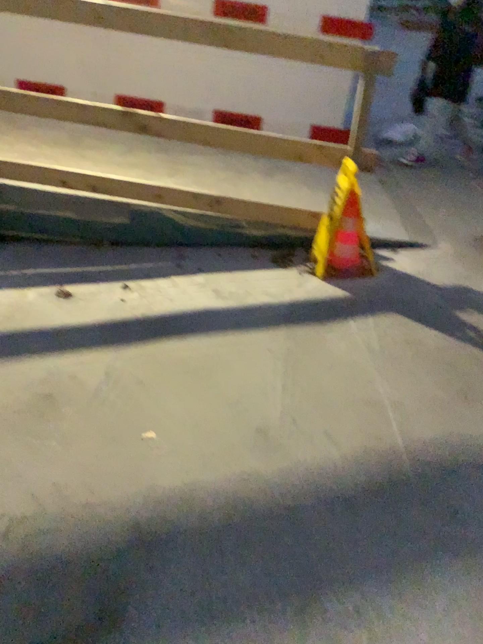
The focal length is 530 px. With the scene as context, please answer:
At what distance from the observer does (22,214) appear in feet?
11.4

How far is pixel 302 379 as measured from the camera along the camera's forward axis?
2.24m

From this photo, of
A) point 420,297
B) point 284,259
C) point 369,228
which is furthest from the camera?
point 369,228

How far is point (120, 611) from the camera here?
4.76 ft

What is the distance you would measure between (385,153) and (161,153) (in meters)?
1.92

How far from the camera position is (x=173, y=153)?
4309 millimetres

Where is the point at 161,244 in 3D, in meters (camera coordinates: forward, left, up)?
(3.47, 0.52, 0.46)

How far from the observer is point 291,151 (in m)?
3.21

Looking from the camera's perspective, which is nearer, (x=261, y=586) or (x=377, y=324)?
(x=261, y=586)

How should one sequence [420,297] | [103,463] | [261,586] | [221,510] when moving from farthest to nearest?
[420,297], [103,463], [221,510], [261,586]

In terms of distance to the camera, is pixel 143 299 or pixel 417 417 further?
pixel 143 299

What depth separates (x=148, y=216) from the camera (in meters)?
3.46

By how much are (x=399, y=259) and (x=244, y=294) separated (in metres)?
1.04

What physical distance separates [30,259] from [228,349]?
162cm

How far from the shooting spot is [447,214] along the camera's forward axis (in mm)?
3963

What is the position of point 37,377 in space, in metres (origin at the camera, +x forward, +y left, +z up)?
(2.31, 0.88, -0.27)

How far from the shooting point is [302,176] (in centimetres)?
419

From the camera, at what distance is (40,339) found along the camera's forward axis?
2.56 meters

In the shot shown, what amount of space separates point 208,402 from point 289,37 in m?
2.04

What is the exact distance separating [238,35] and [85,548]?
255 cm

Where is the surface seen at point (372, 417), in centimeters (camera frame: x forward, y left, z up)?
(203, -50, -39)

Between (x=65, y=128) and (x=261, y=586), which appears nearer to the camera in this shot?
(x=261, y=586)

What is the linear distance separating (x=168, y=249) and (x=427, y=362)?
1791 millimetres
